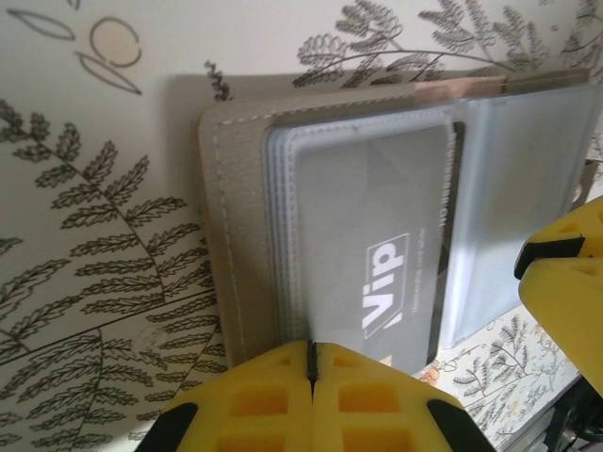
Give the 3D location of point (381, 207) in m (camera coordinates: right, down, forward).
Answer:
(0.019, -0.005, 0.091)

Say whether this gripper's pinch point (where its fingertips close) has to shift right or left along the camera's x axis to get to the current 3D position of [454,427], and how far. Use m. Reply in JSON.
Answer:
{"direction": "right", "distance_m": 0.021}

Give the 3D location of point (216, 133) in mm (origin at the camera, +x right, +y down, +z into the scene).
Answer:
(-16, -17, 67)

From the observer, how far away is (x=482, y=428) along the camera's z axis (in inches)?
8.93

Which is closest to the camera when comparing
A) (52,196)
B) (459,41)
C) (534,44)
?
(52,196)

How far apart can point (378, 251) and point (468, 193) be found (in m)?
0.038

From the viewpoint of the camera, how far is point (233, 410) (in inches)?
2.61

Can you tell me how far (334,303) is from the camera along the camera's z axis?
0.093 meters

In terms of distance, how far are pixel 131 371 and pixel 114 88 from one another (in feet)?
0.191

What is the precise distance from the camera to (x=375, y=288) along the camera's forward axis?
3.94 inches

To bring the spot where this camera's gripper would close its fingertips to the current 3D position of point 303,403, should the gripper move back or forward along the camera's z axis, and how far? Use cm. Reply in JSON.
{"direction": "back", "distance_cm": 3.1}

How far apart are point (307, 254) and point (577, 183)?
0.431ft

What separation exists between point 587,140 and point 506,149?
0.055 m

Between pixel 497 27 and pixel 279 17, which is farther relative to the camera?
pixel 497 27

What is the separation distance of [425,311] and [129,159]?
0.097 meters

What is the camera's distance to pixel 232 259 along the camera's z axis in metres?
0.078

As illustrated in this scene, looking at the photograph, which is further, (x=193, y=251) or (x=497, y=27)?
(x=497, y=27)

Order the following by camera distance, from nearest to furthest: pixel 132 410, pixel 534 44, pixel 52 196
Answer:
pixel 52 196, pixel 132 410, pixel 534 44

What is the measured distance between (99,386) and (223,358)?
1.10 inches

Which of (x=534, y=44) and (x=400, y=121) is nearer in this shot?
(x=400, y=121)

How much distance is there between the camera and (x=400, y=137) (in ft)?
0.284

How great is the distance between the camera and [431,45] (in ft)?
0.325

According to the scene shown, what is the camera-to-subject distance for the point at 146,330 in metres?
0.079

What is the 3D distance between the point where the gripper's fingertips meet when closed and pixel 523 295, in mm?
69

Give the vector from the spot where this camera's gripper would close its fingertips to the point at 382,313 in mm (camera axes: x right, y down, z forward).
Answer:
(20, -9, 12)

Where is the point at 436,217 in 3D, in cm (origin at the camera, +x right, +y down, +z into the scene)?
(3.8, -0.2, 10.5)

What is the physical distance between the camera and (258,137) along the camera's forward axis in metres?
0.071
